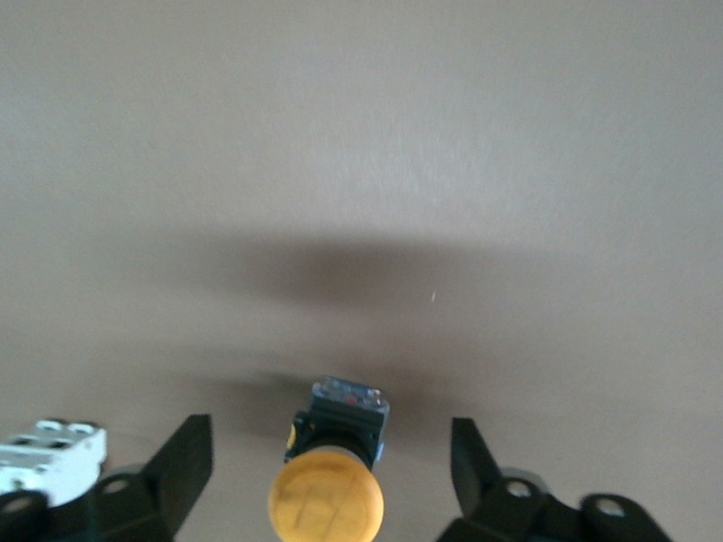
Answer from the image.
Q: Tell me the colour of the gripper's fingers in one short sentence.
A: The gripper's fingers are black.
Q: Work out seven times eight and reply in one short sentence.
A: Seven times eight is fifty-six.
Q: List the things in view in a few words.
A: Push button, white block-like part, black gripper fingers, plain surface
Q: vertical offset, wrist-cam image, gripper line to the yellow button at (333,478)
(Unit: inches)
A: 0.2 inches down
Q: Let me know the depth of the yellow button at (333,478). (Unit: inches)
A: about 5.6 inches
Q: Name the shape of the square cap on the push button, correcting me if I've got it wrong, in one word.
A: Round
